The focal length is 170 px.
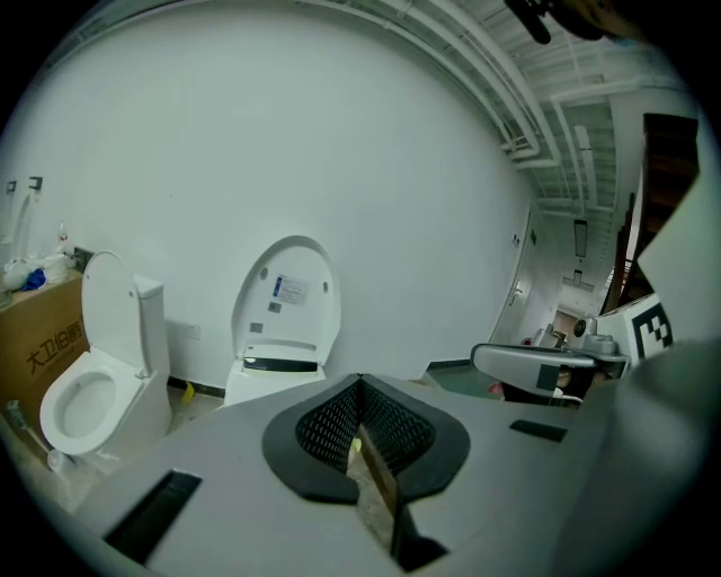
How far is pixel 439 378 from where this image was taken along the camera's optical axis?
1249 mm

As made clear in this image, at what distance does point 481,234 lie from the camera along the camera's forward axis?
1173mm

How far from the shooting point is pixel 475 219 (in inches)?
43.70

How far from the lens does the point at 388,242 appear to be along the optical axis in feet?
2.922

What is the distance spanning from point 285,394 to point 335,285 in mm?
670

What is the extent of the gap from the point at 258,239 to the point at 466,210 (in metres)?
1.343

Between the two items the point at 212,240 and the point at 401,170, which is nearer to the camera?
the point at 212,240

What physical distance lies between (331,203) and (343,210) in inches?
2.45

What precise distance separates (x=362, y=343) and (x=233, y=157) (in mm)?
1163

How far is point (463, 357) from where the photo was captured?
150.5cm

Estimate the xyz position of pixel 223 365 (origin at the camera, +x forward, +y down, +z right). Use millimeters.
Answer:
(723, 415, -718)

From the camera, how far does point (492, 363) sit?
109 mm

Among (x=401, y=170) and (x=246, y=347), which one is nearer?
(x=246, y=347)

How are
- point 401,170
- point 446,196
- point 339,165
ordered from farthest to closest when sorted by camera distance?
point 446,196 → point 401,170 → point 339,165

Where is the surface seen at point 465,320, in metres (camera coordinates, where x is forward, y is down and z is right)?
(1.340, 0.285, 0.958)

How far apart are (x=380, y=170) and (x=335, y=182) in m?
0.256

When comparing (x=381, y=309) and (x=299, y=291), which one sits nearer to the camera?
(x=299, y=291)

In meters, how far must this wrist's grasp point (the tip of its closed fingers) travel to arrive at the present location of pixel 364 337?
0.907

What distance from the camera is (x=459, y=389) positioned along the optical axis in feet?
3.747

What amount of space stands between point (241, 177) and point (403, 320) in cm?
116.5

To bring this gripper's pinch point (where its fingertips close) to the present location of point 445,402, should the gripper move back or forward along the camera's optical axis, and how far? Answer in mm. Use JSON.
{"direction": "back", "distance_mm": 52}

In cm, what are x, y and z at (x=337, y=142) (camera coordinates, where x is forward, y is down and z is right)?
(66.5, -70.5, -9.8)

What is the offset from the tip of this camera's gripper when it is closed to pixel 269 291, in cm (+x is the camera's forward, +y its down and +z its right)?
(52.9, -4.2, -36.2)

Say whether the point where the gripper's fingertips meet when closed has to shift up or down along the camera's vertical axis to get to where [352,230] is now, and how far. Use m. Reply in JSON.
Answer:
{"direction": "up", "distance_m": 0.339}

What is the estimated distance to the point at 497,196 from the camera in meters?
1.166

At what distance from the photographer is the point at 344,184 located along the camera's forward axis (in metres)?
0.735

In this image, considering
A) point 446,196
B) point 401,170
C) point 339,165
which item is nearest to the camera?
point 339,165
